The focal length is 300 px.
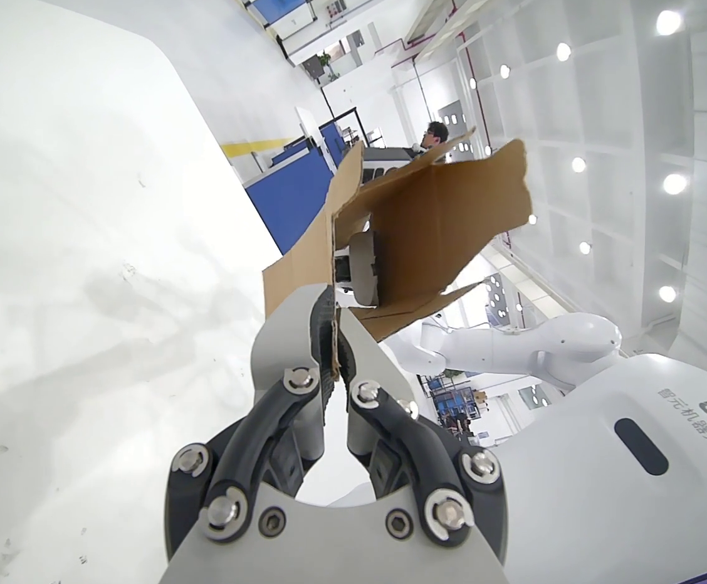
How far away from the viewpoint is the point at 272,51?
5.324 metres

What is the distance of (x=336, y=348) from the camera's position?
0.387 feet

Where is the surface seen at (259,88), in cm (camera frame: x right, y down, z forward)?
(-121.0, -263.8, 389.7)

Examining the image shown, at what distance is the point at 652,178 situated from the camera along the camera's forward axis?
3.974m

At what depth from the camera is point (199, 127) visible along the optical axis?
55.5 cm

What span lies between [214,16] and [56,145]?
14.250 ft

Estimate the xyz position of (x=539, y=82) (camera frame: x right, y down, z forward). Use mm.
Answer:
(3053, -3443, 5096)

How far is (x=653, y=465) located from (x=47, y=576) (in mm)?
524

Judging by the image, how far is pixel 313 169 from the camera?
3.745 feet

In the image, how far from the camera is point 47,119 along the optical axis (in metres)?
0.264

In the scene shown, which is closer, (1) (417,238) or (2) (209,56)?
(1) (417,238)

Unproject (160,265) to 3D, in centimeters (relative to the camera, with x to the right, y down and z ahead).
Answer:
(-22.9, -3.2, 34.0)

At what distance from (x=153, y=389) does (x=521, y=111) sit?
7.255m

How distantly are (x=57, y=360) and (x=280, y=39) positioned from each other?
738.0 centimetres

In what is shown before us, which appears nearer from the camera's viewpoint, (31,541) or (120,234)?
(31,541)

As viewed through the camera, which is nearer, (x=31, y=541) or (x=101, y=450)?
(x=31, y=541)

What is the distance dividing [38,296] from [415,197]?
0.286 metres

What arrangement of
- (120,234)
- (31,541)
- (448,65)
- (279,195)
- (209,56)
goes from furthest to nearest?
(448,65) → (209,56) → (279,195) → (120,234) → (31,541)

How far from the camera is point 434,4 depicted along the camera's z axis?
6.156 m

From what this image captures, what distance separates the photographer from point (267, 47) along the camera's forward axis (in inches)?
201.29

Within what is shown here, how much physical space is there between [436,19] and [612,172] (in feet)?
16.533

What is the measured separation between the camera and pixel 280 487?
0.249 feet

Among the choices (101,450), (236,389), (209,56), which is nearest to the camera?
(101,450)
